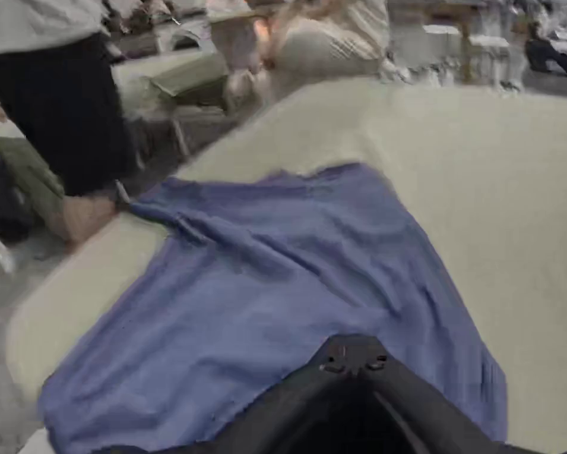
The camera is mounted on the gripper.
Operator: Is the spot at x=372, y=226 or the spot at x=503, y=372 the nearer one?
Robot: The spot at x=503, y=372.
Operator: Is the spot at x=471, y=309 or the spot at x=267, y=196 the nearer one?
Robot: The spot at x=471, y=309.
Operator: Is the spot at x=503, y=232 or the spot at x=333, y=177 the nearer one?
Robot: The spot at x=503, y=232.
Operator: is the camera less than 20 inches away from the spot at x=105, y=432
(Y/N)
Robot: Y.
